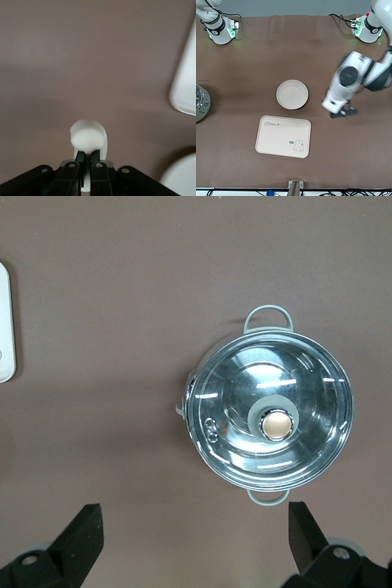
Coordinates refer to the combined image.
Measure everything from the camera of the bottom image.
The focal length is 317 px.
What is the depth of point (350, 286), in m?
0.56
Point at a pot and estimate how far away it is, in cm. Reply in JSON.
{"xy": [270, 421], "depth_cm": 41.4}
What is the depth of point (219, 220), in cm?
54.0
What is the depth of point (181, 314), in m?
0.57
